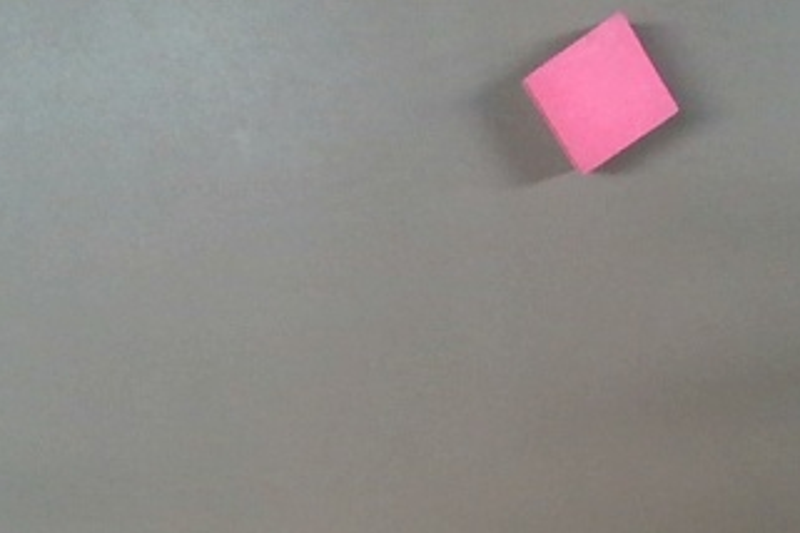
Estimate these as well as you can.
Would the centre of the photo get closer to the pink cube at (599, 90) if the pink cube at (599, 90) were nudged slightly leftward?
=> yes
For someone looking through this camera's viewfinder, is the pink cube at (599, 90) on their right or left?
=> right
